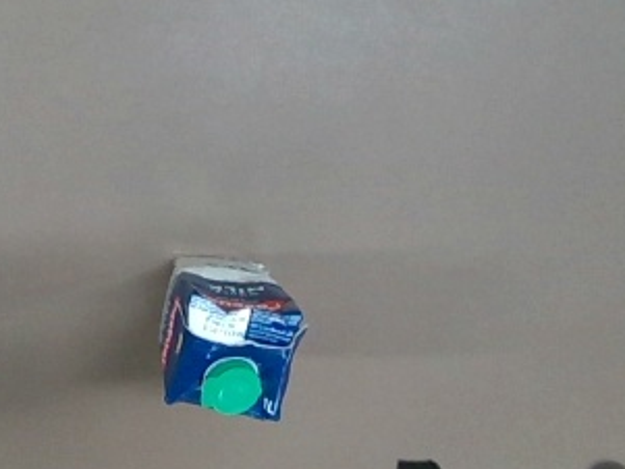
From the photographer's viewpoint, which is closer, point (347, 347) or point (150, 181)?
point (150, 181)

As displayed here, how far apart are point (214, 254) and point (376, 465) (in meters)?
0.224

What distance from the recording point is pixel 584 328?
698mm

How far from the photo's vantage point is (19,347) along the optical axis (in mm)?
635

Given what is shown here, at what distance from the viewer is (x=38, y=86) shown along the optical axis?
60.5cm

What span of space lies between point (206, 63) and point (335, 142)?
0.120 m

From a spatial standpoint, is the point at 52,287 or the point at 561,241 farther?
the point at 561,241

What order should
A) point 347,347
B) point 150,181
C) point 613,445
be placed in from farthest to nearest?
point 613,445, point 347,347, point 150,181

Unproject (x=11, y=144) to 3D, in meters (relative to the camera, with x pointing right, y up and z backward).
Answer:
(-0.238, 0.071, -0.609)

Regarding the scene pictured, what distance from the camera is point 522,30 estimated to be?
65.2cm

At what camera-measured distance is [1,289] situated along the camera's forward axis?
2.052ft

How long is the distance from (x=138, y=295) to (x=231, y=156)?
0.135 m

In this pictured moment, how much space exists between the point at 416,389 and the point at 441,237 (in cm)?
12.7

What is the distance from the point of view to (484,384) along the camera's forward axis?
694mm

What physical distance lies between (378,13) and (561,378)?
33.7 cm

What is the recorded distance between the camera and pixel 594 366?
2.312 feet

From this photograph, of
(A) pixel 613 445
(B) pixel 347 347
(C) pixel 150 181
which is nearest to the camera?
(C) pixel 150 181

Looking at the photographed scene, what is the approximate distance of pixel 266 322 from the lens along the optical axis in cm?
45.4

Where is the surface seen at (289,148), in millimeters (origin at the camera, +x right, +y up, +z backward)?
(-19, 69, -641)

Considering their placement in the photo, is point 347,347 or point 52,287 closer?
point 52,287

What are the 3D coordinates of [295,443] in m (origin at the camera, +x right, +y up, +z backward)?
(-0.016, -0.172, -0.679)

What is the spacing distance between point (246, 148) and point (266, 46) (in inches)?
3.22

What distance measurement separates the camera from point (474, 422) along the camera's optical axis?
69.8 cm
